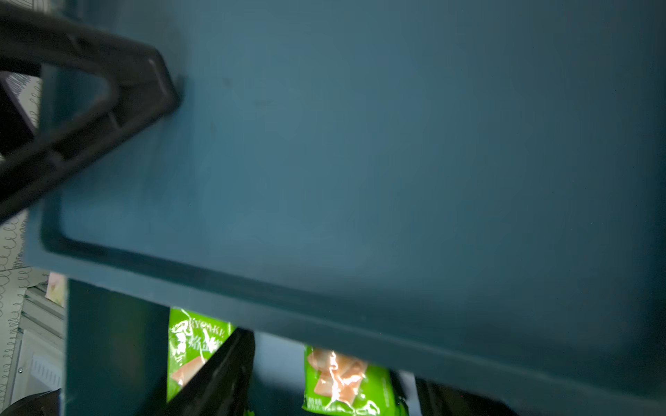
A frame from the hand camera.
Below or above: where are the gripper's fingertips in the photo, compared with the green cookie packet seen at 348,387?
above
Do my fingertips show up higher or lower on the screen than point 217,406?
higher
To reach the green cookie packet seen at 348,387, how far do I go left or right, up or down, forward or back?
right 8 mm / down 29 mm / back 2 mm
